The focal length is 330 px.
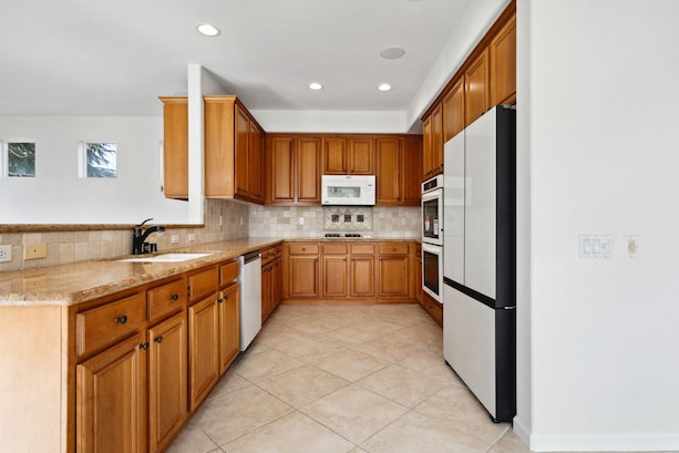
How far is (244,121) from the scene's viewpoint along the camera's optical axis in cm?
361

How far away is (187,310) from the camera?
1693 mm

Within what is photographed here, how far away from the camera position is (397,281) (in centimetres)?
432

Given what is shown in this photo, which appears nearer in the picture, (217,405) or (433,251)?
(217,405)

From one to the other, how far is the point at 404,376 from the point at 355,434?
0.74 metres

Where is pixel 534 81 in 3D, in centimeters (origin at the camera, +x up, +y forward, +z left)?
(69, 154, -93)

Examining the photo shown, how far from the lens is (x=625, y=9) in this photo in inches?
60.8

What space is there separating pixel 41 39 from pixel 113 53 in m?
0.53

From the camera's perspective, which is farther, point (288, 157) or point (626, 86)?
point (288, 157)

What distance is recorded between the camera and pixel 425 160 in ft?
12.6

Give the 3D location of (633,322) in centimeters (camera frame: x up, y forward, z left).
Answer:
(-46, 154, -141)

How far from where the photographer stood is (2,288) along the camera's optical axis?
3.19 feet

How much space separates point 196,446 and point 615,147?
2481 mm

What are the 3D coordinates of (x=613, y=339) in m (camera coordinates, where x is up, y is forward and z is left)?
(-0.54, 1.54, -1.31)

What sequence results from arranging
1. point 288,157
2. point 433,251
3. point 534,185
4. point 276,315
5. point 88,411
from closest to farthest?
point 88,411
point 534,185
point 433,251
point 276,315
point 288,157

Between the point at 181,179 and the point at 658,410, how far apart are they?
3.85 metres

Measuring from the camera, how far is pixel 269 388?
7.04 ft

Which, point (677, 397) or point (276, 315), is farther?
point (276, 315)

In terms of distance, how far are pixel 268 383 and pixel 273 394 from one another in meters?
0.16

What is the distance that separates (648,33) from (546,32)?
1.65 feet

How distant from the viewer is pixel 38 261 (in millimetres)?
1457

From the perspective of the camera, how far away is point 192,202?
3230mm

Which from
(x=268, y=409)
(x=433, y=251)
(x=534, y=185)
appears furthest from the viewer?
(x=433, y=251)
